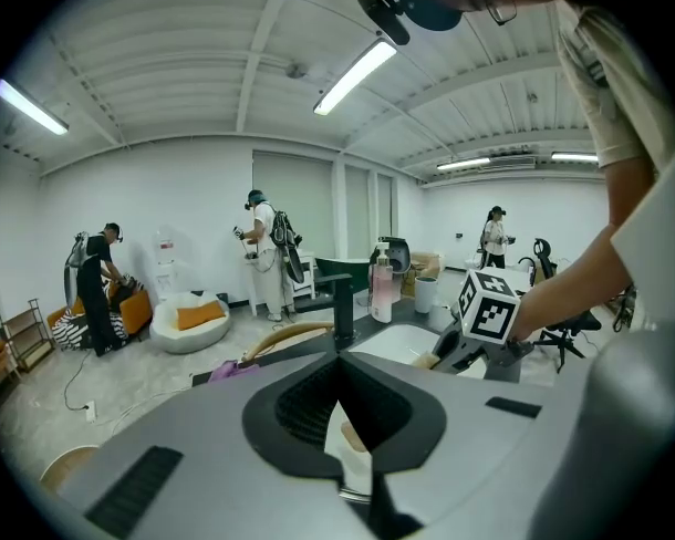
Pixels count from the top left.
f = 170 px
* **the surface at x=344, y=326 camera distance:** 0.4 metres.
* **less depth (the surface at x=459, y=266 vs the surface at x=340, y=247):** The surface at x=340, y=247.
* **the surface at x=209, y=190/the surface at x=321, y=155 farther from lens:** The surface at x=321, y=155.
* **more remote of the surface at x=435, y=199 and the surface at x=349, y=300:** The surface at x=435, y=199.
